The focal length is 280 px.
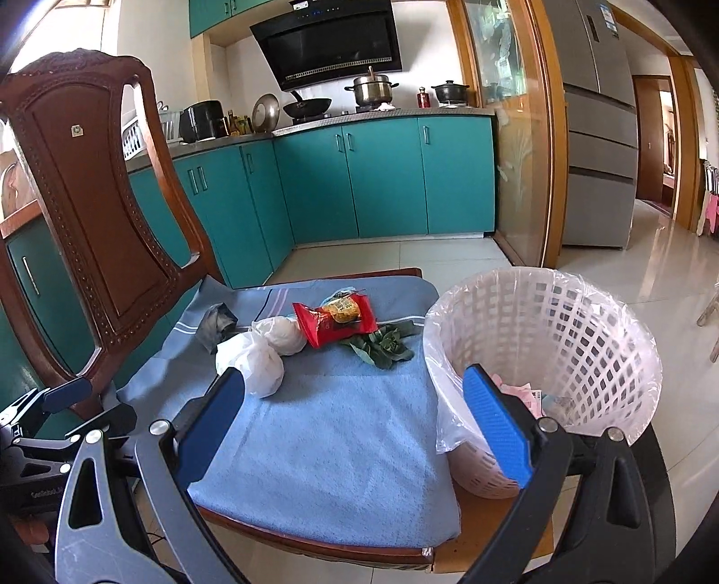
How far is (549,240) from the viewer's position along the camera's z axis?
87.7cm

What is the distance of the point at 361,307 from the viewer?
0.33 m

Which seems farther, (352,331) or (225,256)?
(225,256)

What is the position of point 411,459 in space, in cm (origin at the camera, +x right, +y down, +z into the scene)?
(4.6, 13.9, 19.6)

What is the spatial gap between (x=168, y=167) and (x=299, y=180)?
3.931 ft

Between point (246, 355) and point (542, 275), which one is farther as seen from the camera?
point (542, 275)

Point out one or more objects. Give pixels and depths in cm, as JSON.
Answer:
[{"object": "white lattice basket", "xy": [584, 341], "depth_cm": 28.5}]

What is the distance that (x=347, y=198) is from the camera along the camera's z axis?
60.79 inches

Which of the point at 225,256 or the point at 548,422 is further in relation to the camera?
the point at 225,256

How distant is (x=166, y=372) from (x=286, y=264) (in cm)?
129.7

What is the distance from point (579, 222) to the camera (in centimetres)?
118.8

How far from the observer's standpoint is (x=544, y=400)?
1.112 ft

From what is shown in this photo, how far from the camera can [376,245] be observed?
5.383ft

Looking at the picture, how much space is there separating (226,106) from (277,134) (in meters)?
0.75

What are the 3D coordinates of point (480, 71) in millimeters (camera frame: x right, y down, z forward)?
(777, -1378, 1178)

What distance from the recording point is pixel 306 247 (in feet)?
5.77

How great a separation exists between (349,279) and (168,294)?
310mm

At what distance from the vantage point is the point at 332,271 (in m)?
1.46
